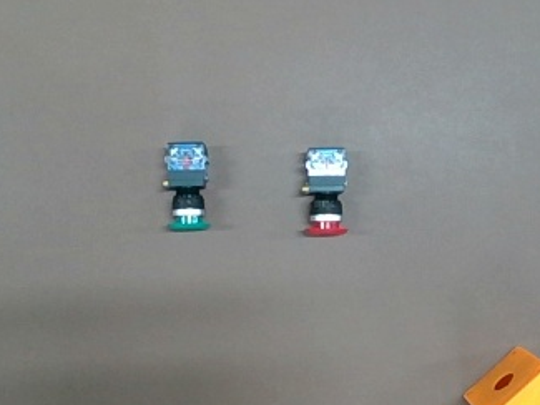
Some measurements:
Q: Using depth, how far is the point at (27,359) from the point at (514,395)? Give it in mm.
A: 444
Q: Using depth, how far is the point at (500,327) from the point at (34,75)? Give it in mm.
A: 495
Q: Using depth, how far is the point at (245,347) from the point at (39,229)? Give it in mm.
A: 223
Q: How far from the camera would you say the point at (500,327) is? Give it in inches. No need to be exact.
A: 23
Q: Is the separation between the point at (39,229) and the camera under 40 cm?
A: no
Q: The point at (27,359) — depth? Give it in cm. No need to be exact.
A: 61
